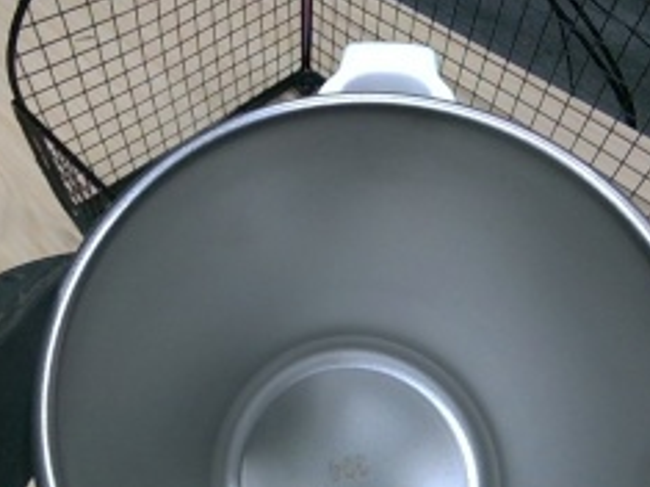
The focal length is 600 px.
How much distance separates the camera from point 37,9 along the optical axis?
1.603ft

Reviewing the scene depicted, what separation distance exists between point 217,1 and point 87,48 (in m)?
0.117

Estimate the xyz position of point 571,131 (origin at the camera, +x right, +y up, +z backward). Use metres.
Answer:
(0.171, 0.078, -0.423)

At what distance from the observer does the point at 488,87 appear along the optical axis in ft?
1.461

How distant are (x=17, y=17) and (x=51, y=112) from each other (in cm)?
17.0

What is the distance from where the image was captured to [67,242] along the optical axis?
1.175ft

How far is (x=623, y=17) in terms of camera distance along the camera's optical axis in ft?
4.865

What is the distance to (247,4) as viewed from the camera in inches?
19.65

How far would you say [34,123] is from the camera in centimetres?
27.9

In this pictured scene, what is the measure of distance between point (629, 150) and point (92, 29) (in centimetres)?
41.2

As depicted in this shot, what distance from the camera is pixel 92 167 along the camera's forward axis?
0.391 meters

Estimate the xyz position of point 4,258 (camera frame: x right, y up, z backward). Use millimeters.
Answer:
(-191, -9, -350)

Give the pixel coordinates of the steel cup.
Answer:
[380,366]

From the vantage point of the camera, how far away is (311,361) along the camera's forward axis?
0.101 m
